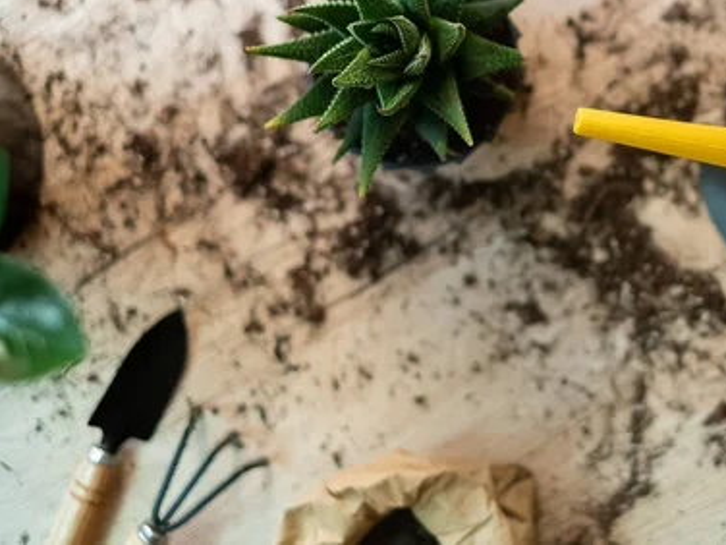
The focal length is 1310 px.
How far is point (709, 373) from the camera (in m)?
0.70
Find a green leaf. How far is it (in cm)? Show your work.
Pixel: (300, 47)
Edges: (248, 53), (344, 37)
Apparent span = sqrt((344 - 248)^2 + (53 - 37)^2) = 97 px
Actual span: about 4.6 cm
Depth = focal length * actual span / apparent span = 1310 * 4.6 / 97 = 62.1 cm
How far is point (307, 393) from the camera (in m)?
0.71
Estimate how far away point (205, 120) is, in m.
0.73
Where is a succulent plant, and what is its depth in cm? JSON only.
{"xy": [396, 47], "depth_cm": 59.7}
